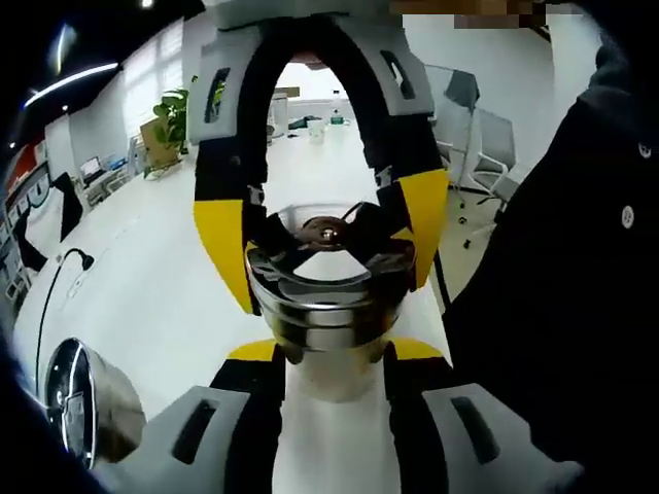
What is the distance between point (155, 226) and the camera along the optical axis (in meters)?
0.306

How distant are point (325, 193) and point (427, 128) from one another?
31.1 centimetres

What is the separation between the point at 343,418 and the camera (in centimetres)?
11.0

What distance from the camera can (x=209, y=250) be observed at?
67 mm

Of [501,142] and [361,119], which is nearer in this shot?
[361,119]

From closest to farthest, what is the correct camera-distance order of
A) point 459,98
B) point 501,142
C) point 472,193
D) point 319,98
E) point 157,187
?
point 157,187
point 501,142
point 459,98
point 319,98
point 472,193

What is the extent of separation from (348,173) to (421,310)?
1.156 feet

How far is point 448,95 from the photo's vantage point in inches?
56.85

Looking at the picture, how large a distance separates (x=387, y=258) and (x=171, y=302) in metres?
0.234

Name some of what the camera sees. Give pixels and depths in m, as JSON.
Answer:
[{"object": "white counter", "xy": [155, 298], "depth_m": 0.180}, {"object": "seasoning bottle", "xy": [336, 378], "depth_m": 0.083}]

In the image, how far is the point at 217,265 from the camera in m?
0.068

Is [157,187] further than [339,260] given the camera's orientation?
Yes

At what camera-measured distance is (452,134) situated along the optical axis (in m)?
1.640

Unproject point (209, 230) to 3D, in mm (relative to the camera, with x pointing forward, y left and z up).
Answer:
(65, 43, 5)

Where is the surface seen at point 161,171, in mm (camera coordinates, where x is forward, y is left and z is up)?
(619, 704, 296)

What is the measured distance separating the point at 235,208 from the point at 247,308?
38 mm

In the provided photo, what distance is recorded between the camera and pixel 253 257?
6.7cm

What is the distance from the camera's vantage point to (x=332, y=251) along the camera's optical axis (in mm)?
66
